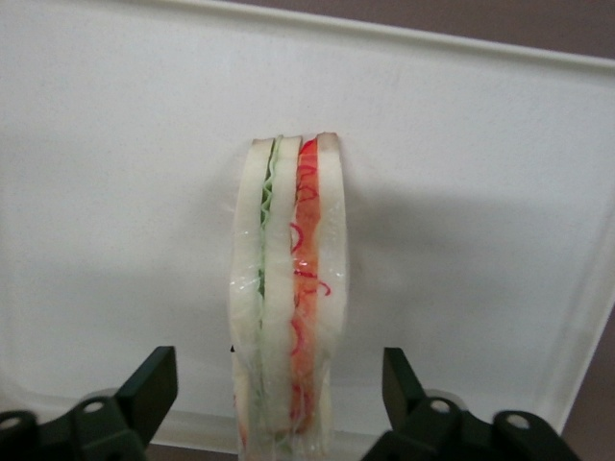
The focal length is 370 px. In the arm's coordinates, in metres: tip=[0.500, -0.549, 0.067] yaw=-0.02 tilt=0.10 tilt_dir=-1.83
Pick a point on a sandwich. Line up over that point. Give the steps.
Sandwich: at (288, 299)
Where the gripper would land: (282, 354)
Offset right in the picture ≈ 0.004 m
Offset up in the picture ≈ 0.029 m
Picture right, in the arm's axes = (cos(yaw), sin(yaw)) = (cos(-0.02), sin(-0.02)) = (1.000, -0.020)
Picture up, in the arm's axes = (-sin(yaw), cos(yaw)) = (0.020, 1.000)
Move = offset right × picture right + offset up × picture up = 0.004 × (1.000, -0.020) + 0.029 × (0.020, 1.000) = (0.005, 0.029) m
Goal = tip + move = (0.500, -0.549) + (0.005, 0.029) = (0.505, -0.520) m
Length of the move = √(0.005² + 0.029²) = 0.029 m
Lined up already (within 0.02 m)? 0.029 ≥ 0.02, so no
